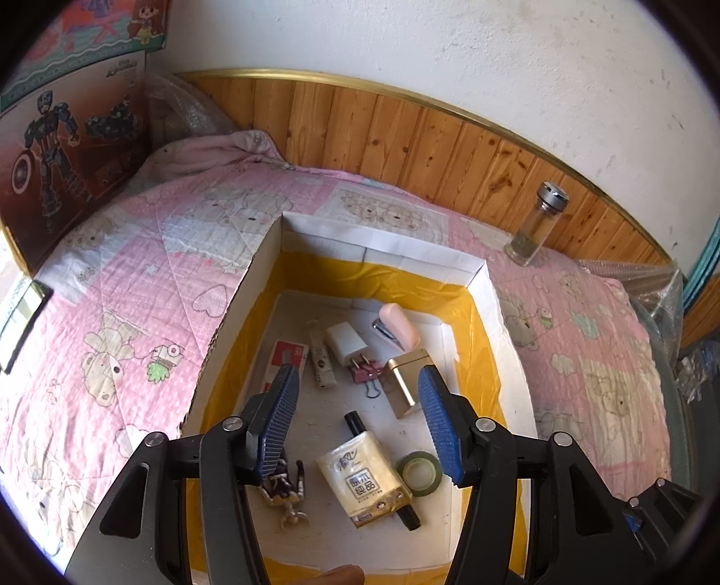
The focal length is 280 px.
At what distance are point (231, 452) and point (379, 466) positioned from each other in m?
0.170

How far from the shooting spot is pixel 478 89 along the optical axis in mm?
399

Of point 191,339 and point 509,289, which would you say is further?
point 509,289

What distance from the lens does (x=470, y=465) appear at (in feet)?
0.200

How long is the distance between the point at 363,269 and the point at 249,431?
239 millimetres

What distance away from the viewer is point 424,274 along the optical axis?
0.962ft

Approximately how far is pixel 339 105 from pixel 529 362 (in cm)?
59.0

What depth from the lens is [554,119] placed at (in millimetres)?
388

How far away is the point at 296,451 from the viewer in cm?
22.4

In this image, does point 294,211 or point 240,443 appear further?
point 294,211

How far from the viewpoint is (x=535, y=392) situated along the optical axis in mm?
314

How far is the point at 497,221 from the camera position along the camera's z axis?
0.603m

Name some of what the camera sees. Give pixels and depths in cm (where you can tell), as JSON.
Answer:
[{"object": "green tape roll", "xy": [421, 473], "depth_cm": 22.4}, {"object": "white charger", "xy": [345, 344], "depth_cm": 28.4}, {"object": "glass bottle", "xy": [538, 223]}, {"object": "pink binder clip", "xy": [367, 374], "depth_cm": 28.0}, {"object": "black marker", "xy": [356, 421], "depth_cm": 24.4}, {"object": "tissue pack", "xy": [363, 482], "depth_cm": 18.9}]

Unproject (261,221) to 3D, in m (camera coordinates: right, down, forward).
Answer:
(-0.158, -0.127, 0.431)

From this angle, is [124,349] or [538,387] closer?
[124,349]

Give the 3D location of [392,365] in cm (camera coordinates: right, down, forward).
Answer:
(3.4, 6.3, 25.6)

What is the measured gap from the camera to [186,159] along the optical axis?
463mm

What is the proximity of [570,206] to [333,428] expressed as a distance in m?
0.716
